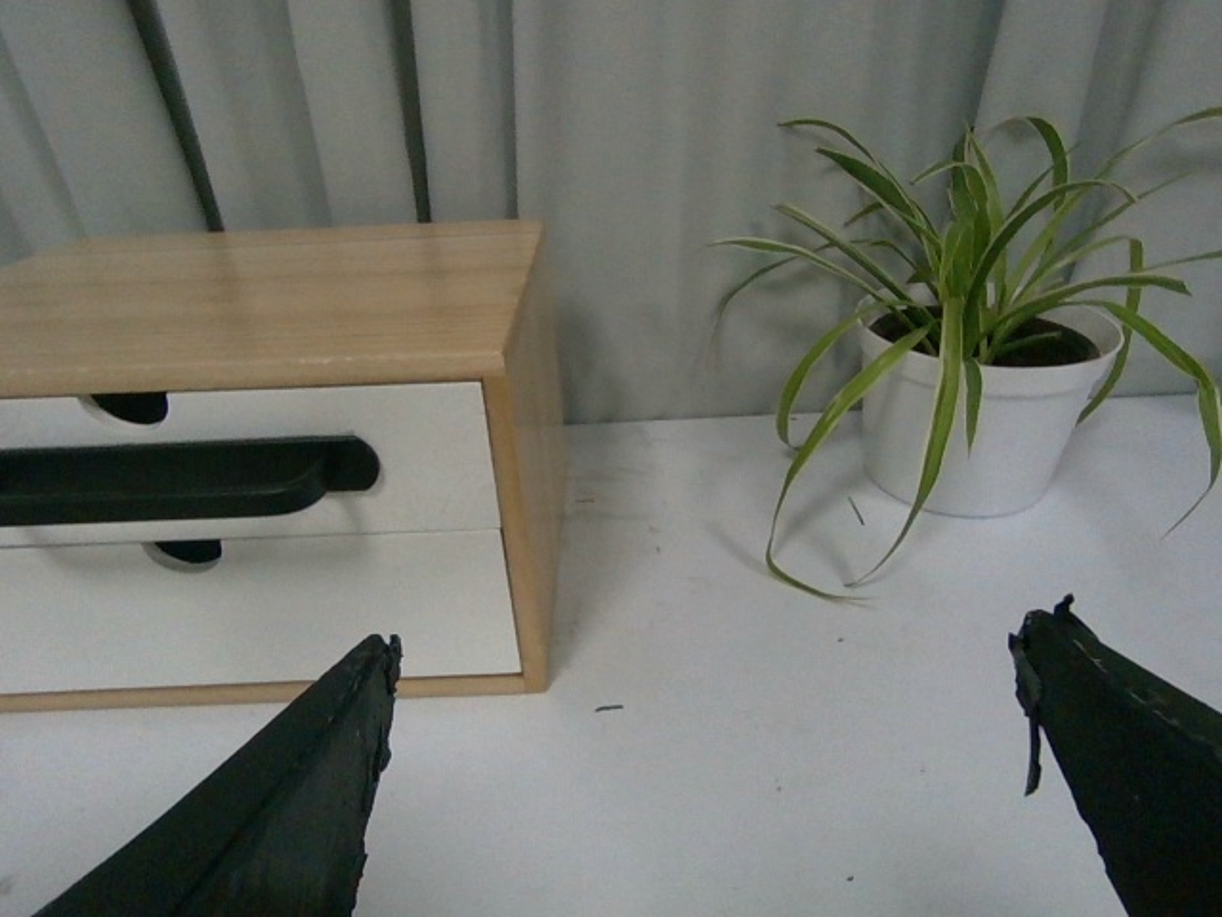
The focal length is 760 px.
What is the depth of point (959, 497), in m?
0.563
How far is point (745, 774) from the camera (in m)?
0.391
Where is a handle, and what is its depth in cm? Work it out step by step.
Position in the image: (182, 480)
Opposite edges: (187, 441), (190, 518)
Size in the image = sqrt((190 - 187)^2 + (518 - 441)^2) = 77 px
Real size ≈ 3.6 cm
Depth = focal length * real size / size in the image = 760 * 3.6 / 77 = 35.5 cm
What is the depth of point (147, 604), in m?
0.394
